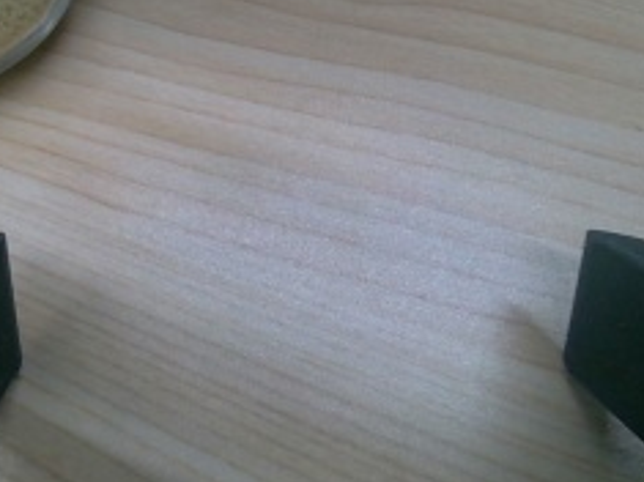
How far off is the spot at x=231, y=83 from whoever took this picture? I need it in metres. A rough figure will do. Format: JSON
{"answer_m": 0.17}
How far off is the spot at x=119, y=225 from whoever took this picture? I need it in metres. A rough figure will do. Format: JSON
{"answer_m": 0.14}
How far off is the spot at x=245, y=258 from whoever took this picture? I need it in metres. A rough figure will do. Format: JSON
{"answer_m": 0.15}
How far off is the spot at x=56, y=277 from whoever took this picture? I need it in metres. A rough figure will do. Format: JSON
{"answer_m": 0.14}
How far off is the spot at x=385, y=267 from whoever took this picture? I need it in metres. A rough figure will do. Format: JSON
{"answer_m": 0.15}
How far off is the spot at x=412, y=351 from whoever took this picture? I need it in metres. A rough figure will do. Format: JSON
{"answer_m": 0.14}
